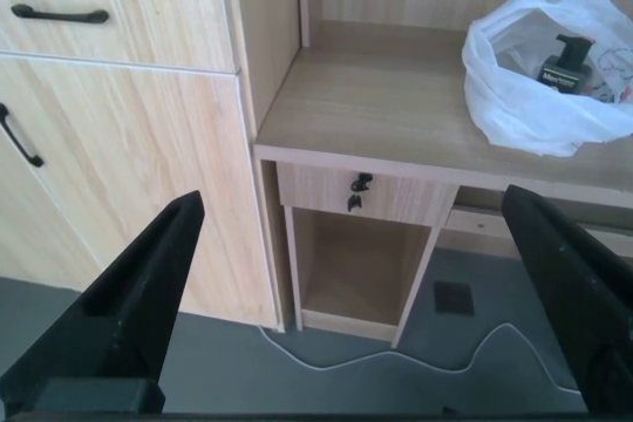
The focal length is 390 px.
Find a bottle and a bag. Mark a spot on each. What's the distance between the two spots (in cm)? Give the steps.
Bottle: at (564, 74), depth: about 51.3 cm
Bag: at (532, 118), depth: about 48.9 cm
Difference across the image: about 8.7 cm
Depth difference = 51.3 - 48.9 = 2.4 cm
Straight-line distance = sqrt(difference across the image^2 + depth difference^2) = sqrt(8.7^2 + 2.4^2) = 9.0 cm
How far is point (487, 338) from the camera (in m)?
0.98
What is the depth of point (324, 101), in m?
0.61
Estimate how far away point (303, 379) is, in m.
0.92
